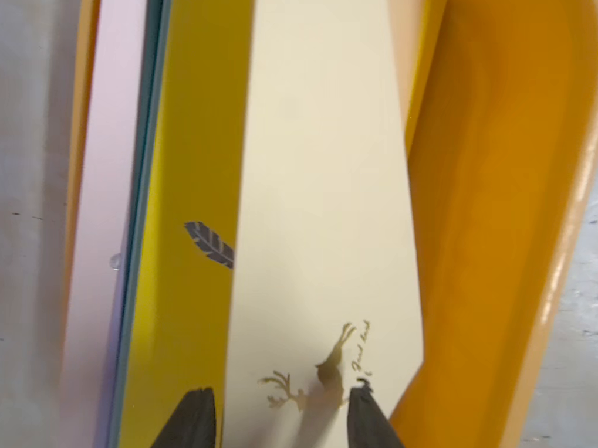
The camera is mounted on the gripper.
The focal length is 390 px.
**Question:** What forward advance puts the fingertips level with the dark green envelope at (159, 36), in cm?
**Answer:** 6.1cm

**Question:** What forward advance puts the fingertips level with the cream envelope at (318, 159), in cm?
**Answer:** 1.3cm

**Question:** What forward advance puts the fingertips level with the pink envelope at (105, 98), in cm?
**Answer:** 6.0cm

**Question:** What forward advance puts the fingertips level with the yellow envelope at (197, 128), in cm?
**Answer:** 5.1cm

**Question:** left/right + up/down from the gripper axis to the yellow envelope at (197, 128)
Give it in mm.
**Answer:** left by 22mm, up by 51mm

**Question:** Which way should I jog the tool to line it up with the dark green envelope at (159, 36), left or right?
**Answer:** left

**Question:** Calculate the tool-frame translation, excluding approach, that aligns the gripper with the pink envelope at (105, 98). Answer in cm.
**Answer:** left by 5.2cm, up by 5.7cm

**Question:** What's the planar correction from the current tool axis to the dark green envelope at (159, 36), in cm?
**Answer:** left by 3.3cm, up by 7.4cm

